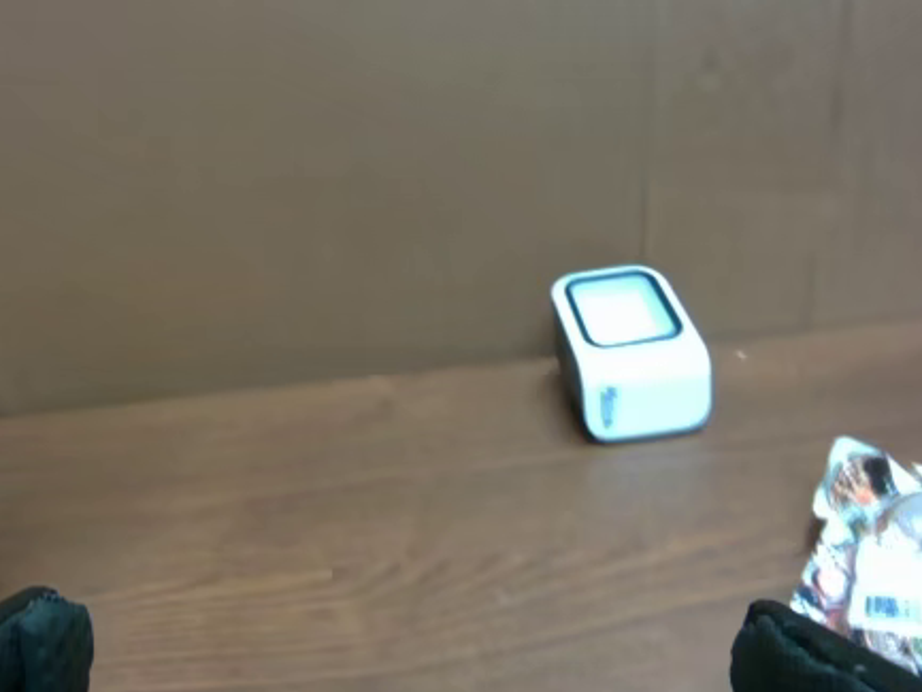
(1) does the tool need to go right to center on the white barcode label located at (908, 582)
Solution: Yes
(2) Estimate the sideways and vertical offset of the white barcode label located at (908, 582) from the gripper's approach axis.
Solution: It's 23.2 cm right and 14.8 cm down.
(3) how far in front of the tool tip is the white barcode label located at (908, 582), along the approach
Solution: Around 17.3 cm to go.
